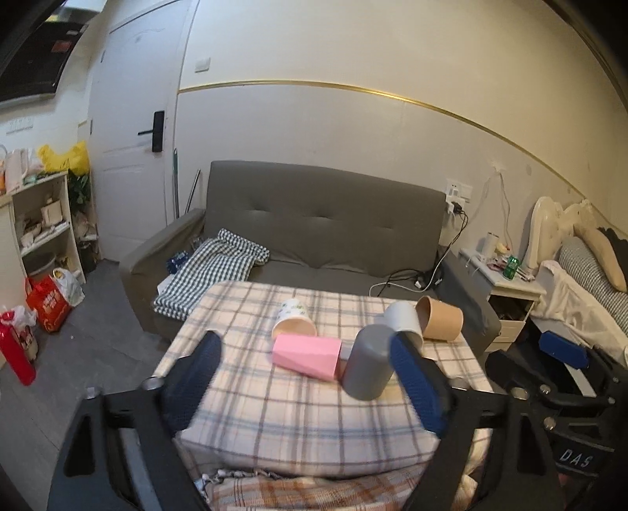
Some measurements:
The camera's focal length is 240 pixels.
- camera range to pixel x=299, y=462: 21.8 cm
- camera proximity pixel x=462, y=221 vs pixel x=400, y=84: Pixel x=400, y=84
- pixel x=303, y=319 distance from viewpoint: 36.9 cm
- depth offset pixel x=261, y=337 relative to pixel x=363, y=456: 18.3 cm
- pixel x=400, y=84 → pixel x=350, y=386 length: 123.0 cm
